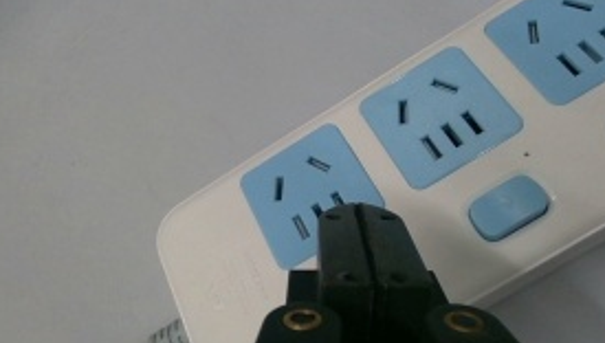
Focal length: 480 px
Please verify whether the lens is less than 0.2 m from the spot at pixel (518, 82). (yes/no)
Yes.
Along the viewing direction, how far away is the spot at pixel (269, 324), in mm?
67
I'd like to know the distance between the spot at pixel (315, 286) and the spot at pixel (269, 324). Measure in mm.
20
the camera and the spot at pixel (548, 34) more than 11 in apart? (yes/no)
No.
